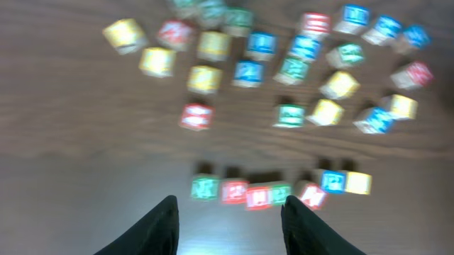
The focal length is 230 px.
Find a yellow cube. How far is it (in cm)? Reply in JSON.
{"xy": [203, 81], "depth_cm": 32.7}
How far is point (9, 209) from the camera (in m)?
0.314
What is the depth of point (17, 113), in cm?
32.3
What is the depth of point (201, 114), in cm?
32.3
